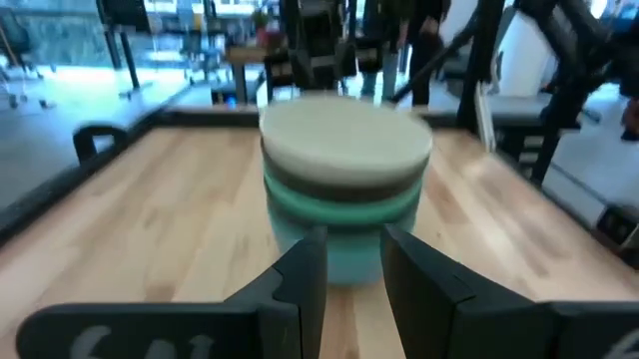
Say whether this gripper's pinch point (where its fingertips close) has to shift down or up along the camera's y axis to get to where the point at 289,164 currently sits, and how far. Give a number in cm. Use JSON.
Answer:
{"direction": "up", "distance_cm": 3.3}

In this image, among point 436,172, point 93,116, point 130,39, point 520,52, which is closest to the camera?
point 436,172

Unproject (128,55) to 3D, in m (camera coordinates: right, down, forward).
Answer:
(-2.705, -1.775, 4.455)

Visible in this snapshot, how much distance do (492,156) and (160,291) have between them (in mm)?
616

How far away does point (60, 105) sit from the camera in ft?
12.30

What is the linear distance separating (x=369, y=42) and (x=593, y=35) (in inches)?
21.83

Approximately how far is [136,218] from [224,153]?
0.23 meters

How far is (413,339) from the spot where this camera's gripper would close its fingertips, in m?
0.04

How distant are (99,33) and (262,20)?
10.017 ft

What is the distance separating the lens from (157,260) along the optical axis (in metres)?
0.36

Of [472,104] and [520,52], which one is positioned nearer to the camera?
[472,104]

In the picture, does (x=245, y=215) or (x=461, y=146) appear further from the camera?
(x=461, y=146)

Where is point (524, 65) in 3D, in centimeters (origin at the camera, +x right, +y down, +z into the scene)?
(240.5, -140.0, 381.3)

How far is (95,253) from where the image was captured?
14.54 inches

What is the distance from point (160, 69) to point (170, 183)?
493.7cm

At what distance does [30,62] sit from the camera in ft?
14.57

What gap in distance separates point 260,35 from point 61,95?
3.23 meters

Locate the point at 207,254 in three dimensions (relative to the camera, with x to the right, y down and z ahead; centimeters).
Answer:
(-13.3, 8.3, 37.2)

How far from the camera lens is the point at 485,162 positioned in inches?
24.07

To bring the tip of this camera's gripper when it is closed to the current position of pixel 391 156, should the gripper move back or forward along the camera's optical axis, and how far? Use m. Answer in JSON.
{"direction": "forward", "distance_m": 0.129}

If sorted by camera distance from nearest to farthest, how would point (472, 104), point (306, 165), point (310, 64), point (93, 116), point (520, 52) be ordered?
point (306, 165) < point (310, 64) < point (472, 104) < point (93, 116) < point (520, 52)

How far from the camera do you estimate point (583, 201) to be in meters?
2.13

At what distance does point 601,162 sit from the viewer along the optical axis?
2704 millimetres

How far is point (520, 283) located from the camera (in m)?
0.34

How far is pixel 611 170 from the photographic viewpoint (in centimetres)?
256.6

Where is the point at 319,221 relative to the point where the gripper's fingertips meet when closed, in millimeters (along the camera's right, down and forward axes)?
(-13, 11, 136)

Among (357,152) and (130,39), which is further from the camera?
(130,39)
